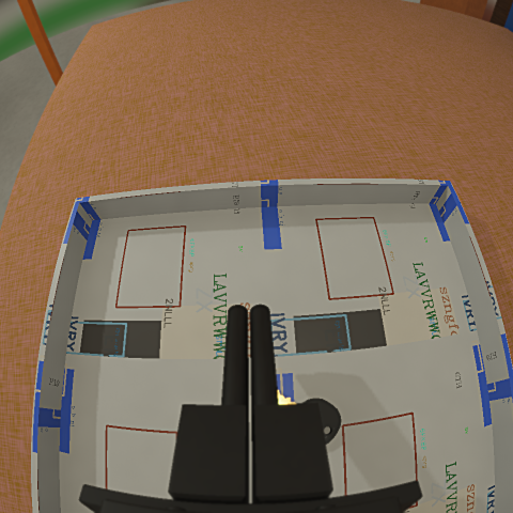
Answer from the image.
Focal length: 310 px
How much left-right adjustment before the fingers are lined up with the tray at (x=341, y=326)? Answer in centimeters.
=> Right: 5.1 cm
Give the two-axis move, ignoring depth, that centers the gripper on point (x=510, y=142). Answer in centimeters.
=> Right: 29.5 cm and up: 9.0 cm
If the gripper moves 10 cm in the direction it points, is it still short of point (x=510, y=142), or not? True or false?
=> True
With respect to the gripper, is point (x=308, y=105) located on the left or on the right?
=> Right
